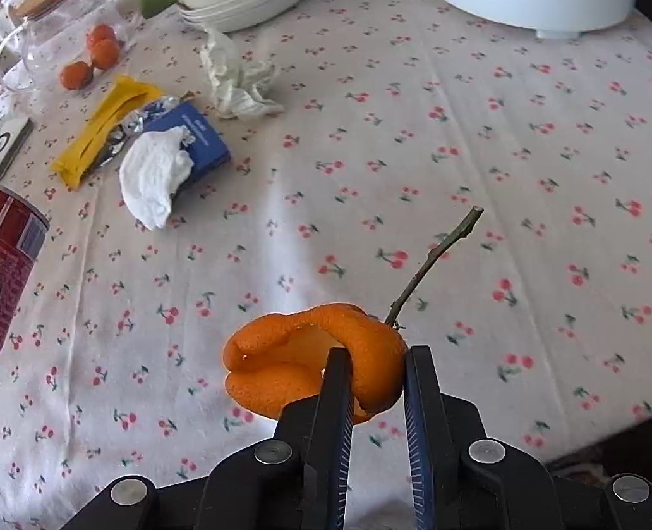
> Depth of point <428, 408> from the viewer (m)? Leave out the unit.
0.09
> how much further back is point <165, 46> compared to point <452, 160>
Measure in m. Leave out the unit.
0.19
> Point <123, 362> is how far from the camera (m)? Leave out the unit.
0.28
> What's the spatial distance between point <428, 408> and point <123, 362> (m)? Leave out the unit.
0.25
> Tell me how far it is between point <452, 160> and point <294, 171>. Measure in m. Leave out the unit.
0.11
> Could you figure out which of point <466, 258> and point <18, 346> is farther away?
point <18, 346>
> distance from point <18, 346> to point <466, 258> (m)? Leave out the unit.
0.35
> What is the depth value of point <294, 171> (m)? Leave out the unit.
0.31
